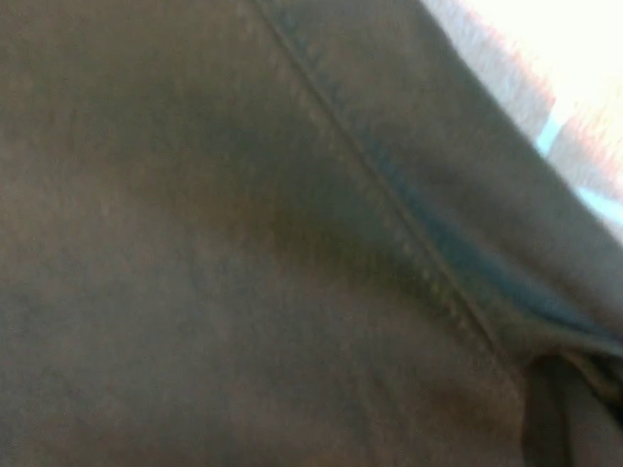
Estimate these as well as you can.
Estimate depth: point (x=469, y=210). Report lengths in meters.
0.114 m
How far off is point (x=148, y=301) from point (x=481, y=175) (meters)?
0.067 m
What's the camera depth reading for point (x=30, y=289) (meters)?
0.126 m
distance camera point (x=226, y=332)
Report lengths in meters.
0.123 m
